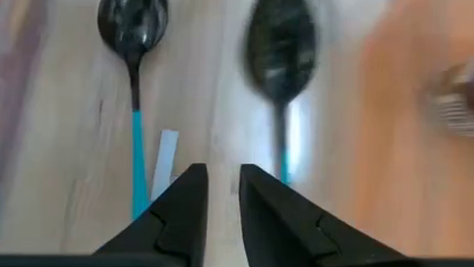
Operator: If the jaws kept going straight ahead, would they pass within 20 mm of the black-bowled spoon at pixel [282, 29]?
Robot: no
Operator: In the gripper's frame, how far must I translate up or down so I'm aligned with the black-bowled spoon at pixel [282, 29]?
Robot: 27 mm up
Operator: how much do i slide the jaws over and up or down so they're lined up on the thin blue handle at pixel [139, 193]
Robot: 40 mm left, 65 mm down
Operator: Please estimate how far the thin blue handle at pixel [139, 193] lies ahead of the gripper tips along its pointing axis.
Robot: 95 mm
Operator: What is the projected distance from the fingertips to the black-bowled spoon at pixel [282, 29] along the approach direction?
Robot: 112 mm
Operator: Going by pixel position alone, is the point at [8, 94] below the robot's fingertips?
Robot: no
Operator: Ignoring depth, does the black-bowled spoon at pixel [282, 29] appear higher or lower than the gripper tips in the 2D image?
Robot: higher
